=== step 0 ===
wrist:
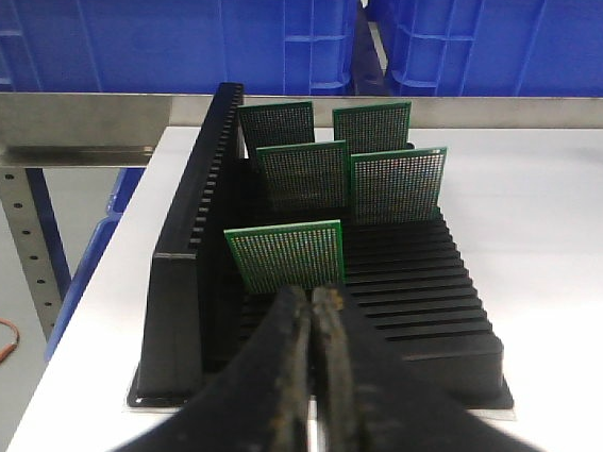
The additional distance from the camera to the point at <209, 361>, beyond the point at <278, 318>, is 18.6 centimeters.
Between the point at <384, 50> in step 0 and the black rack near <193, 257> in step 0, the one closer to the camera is the black rack near <193, 257> in step 0.
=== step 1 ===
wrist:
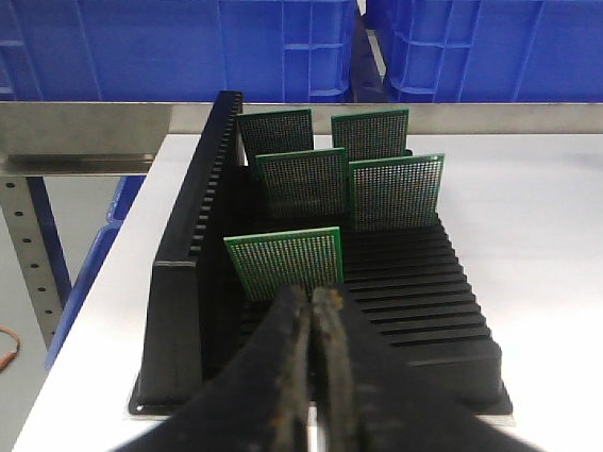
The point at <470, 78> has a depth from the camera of 56.1 centimeters.
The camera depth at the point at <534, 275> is 38.8 centimeters.
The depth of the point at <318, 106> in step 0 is 56.0 centimeters.
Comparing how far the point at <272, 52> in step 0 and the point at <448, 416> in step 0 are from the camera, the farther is the point at <272, 52> in step 0.
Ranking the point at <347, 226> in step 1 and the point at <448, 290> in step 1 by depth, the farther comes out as the point at <347, 226> in step 1.
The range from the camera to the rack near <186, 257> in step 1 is 25.2 centimeters.
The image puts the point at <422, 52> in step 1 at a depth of 54.1 centimeters.
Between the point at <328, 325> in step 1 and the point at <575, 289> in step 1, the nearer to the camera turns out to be the point at <328, 325> in step 1.
